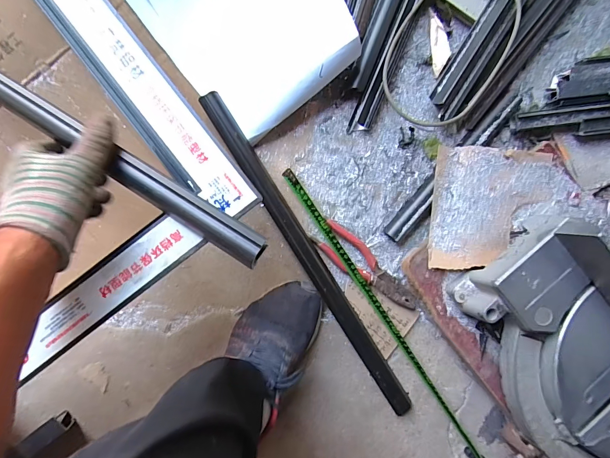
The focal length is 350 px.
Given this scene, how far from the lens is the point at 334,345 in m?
0.553

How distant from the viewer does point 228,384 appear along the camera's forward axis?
0.362m

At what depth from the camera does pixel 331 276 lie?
1.776ft

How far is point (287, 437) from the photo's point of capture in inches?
21.93

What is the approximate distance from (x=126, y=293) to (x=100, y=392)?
30.4 cm

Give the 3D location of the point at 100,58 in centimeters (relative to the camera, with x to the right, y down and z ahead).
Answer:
(-20.7, -17.2, 35.2)

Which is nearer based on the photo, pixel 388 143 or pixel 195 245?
pixel 195 245

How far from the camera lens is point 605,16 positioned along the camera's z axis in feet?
1.884

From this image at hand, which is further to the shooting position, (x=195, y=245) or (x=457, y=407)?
(x=457, y=407)

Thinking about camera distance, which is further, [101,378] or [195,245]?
[101,378]

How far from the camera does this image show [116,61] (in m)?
0.353

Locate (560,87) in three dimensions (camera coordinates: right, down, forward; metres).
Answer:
(0.394, -0.218, 0.538)

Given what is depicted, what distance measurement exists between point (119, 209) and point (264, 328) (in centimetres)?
28.8

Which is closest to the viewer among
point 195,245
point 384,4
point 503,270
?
point 195,245

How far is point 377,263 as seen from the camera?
55.7 centimetres

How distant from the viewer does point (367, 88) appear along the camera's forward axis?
20.77 inches

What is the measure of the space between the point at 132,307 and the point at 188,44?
1.319 ft

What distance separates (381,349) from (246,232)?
1.168 feet

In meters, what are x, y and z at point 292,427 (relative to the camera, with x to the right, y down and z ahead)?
(-0.020, 0.318, 0.557)

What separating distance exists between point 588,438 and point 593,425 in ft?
0.065

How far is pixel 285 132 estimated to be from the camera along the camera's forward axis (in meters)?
0.540

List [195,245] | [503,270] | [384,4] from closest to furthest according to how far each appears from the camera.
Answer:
1. [195,245]
2. [503,270]
3. [384,4]

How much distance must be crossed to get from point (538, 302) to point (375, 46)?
430mm
